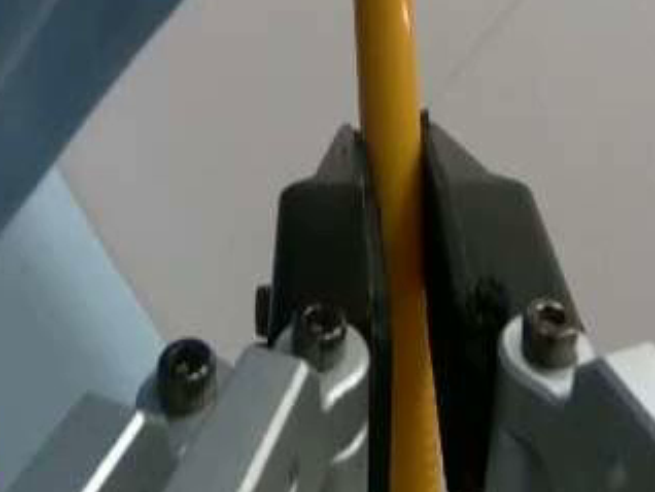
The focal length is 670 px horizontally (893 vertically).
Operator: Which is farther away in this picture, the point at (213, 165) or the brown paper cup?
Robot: I don't see a brown paper cup.
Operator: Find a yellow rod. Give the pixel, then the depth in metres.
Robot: (386, 31), 0.125 m
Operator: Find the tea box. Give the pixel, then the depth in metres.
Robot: I don't see the tea box anywhere in the frame.
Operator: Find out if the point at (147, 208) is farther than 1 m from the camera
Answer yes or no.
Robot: No
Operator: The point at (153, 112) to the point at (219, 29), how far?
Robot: 0.092 m
